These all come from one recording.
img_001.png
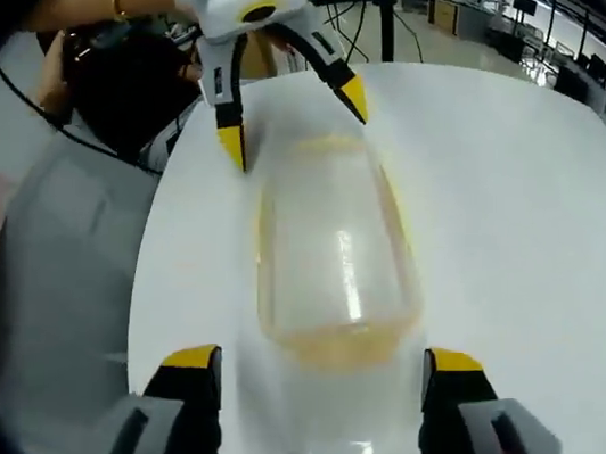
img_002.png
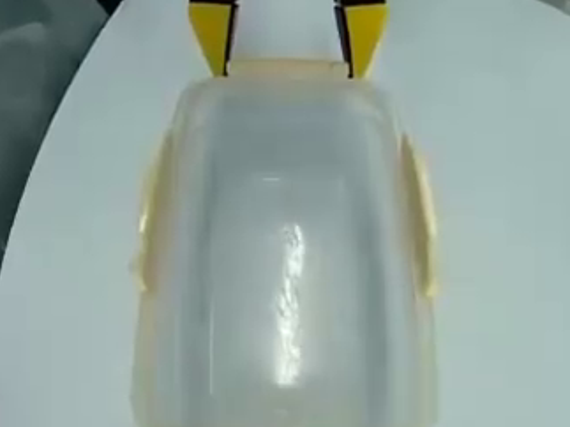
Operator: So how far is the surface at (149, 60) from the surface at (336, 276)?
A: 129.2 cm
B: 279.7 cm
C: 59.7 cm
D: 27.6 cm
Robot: D: 27.6 cm
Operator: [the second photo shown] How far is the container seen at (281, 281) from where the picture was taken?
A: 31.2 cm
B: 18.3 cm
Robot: B: 18.3 cm
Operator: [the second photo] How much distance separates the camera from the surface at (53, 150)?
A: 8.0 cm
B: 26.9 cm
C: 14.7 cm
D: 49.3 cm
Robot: B: 26.9 cm
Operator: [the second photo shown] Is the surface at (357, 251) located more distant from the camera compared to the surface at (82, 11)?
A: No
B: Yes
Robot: A: No
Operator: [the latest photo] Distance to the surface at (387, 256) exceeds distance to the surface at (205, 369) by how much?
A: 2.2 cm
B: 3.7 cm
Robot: B: 3.7 cm
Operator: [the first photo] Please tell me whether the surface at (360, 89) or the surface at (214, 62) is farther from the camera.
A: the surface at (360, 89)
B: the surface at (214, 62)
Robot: A: the surface at (360, 89)
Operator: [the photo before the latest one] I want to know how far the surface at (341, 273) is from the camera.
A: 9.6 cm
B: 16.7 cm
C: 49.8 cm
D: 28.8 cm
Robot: B: 16.7 cm
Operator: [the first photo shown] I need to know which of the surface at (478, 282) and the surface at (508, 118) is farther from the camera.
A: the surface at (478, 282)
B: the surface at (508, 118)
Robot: B: the surface at (508, 118)
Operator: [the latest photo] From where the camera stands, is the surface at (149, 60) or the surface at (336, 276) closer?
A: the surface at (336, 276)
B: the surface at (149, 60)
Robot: A: the surface at (336, 276)
